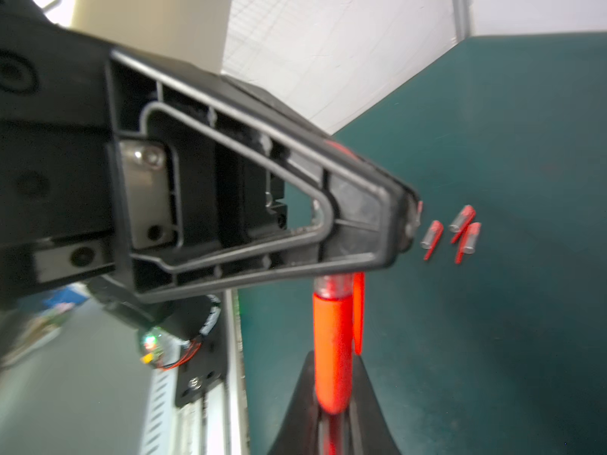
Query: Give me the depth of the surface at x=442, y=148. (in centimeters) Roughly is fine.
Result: It's roughly 38 centimeters from the lens.
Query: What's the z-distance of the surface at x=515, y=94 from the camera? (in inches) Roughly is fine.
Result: It's 15 inches away.
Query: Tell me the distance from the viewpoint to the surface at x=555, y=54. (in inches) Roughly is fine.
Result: 15 inches.
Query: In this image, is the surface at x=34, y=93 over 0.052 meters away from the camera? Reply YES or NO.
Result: YES.
